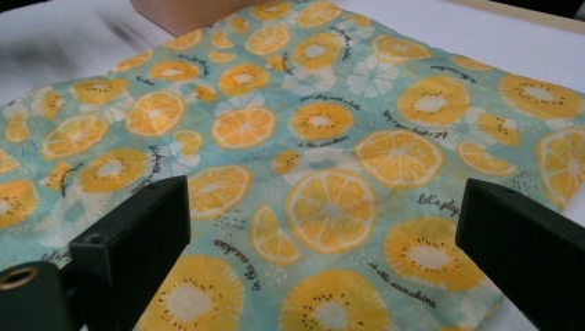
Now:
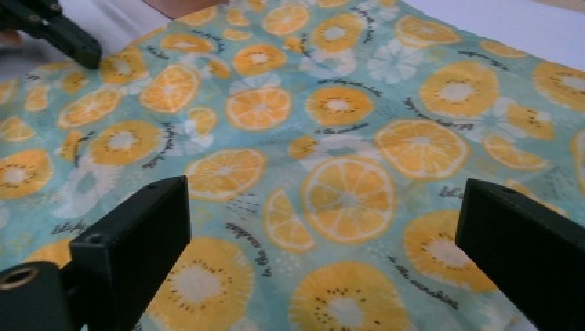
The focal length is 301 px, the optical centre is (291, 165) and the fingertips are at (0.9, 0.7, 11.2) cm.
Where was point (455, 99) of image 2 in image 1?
[430, 110]
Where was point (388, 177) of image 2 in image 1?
[368, 187]
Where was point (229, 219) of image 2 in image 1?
[217, 237]
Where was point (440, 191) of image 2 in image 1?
[418, 198]
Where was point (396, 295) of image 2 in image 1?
[378, 298]
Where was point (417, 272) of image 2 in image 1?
[397, 276]
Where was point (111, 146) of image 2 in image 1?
[99, 174]
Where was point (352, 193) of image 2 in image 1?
[335, 204]
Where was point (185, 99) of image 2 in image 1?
[171, 123]
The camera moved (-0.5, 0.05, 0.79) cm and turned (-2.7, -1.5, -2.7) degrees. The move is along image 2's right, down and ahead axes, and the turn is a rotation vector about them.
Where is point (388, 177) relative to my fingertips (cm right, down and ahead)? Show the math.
In image 1: (368, 187)
Lens distortion: small
Corrected for the turn = (368, 187) rotated by (2.7, 1.5, 2.7) degrees = (375, 177)
Disparity in x = 375 - 388 = -13 px
Pixels from centre = 375 - 291 = 84 px
Depth = (focal length * move right - pixels from centre * move ahead) / disparity = (301 * (-0.5) - 84 * 0.79) / (-13) = (-150.5 - 66.36) / (-13) = -216.86 / (-13) = 16.7 cm
Right of the camera = (x - centre x) * depth / focal length = (388 - 291) * 16.7 / 301 = 5.4 cm
Down from the camera = (y - centre y) * depth / focal length = (177 - 165) * 16.7 / 301 = 0.7 cm
Offset = (right, down, depth) - fingertips = (5.4, 0.7, 16.7) - (0.9, 0.7, 11.2) = (4.5, 0.0, 5.5) cm
Is that point where the fingertips would close? no
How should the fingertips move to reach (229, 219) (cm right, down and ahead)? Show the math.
In image 1: (217, 237)
Lens distortion: small
Corrected for the turn = (217, 237) rotated by (2.7, 1.5, 2.7) degrees = (223, 218)
Disparity in x = 223 - 229 = -6 px, too small to triangulate
Depth by eye: about 16.5 cm
Right of the camera = (x - centre x) * depth / focal length = (229 - 291) * 16.5 / 301 = -3.4 cm
Down from the camera = (y - centre y) * depth / focal length = (219 - 165) * 16.5 / 301 = 3.0 cm
Offset = (right, down, depth) - fingertips = (-3.4, 3.0, 16.5) - (0.9, 0.7, 11.2) = (-4.3, 2.3, 5.3) cm
Is that point where the fingertips would close? no
